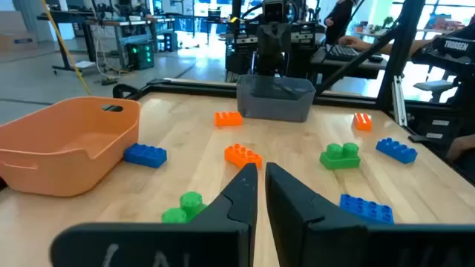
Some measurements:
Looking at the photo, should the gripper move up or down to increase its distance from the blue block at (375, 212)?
up
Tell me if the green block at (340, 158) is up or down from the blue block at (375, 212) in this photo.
up
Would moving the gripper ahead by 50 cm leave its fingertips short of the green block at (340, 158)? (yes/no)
no
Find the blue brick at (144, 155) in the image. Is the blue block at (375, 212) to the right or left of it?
right
